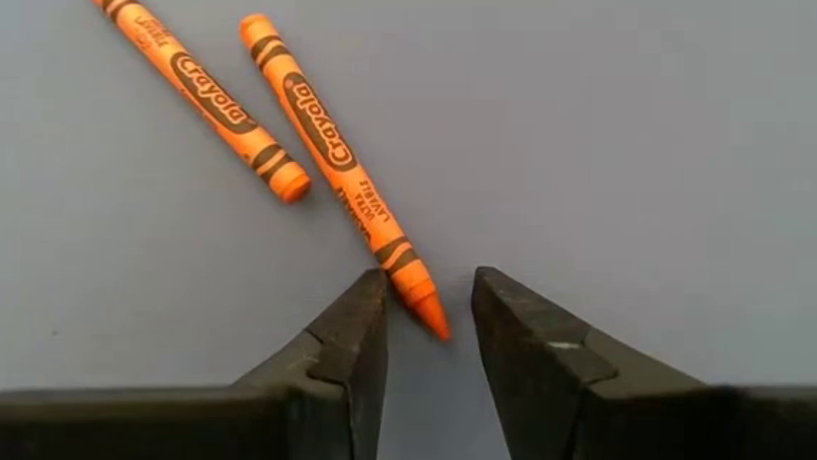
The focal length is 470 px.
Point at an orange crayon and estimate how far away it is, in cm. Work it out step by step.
Position in the image: (346, 175)
Opposite edges: (247, 17), (448, 338)
Span in pixels = √((448 − 247)² + (338 − 17)²) = 379 px
True span ≈ 9.4 cm
Depth = focal length × true span / span in pixels = 470 × 9.4 / 379 = 11.7 cm
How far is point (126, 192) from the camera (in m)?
0.114
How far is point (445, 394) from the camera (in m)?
0.105
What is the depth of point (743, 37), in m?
0.127
